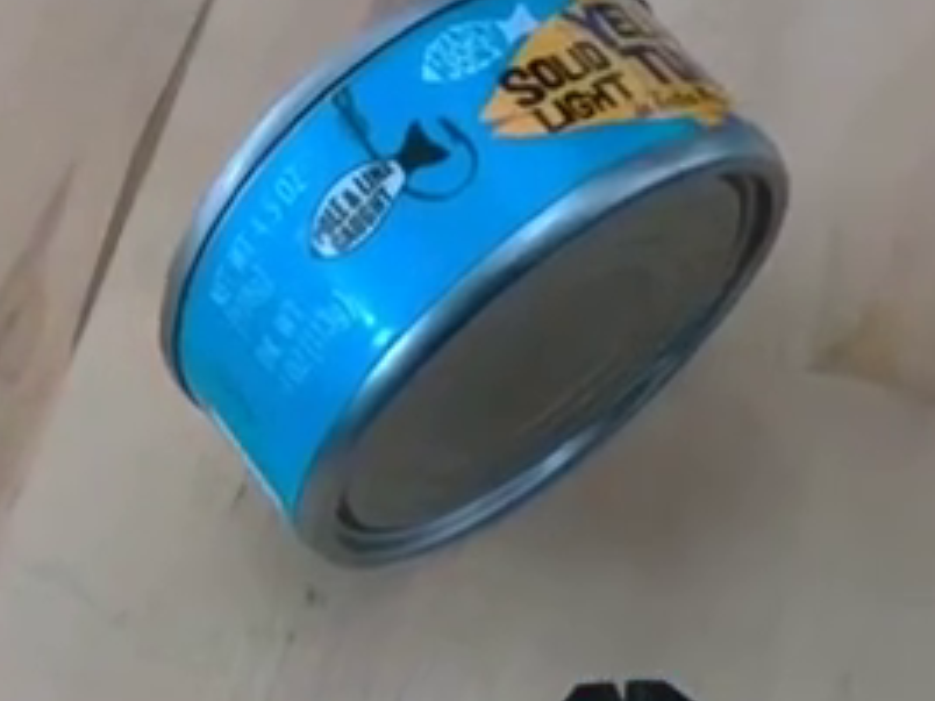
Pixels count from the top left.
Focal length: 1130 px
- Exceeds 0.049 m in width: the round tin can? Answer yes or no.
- yes
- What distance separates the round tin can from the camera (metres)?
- 0.119 m
